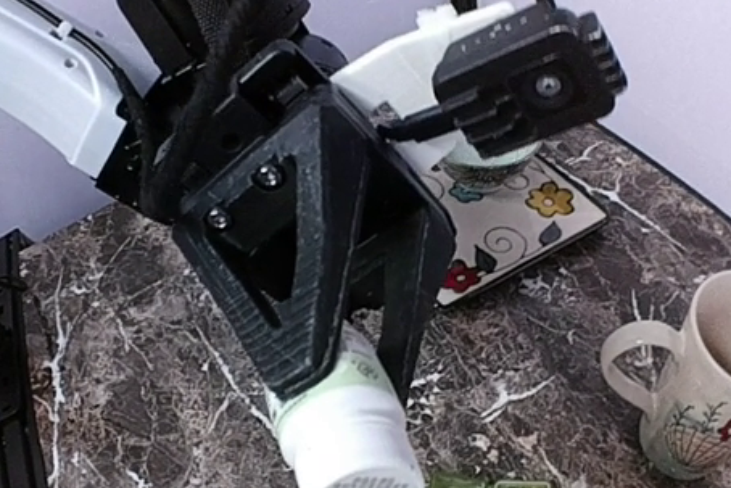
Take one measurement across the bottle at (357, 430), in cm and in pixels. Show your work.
Physical size ≈ 2.8 cm
Endpoints: (285, 459), (403, 412)
Apparent size = sqrt((403 - 285)^2 + (459 - 412)^2) = 127 px
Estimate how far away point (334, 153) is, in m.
0.14
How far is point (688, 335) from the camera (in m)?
0.27
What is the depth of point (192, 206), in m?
0.17
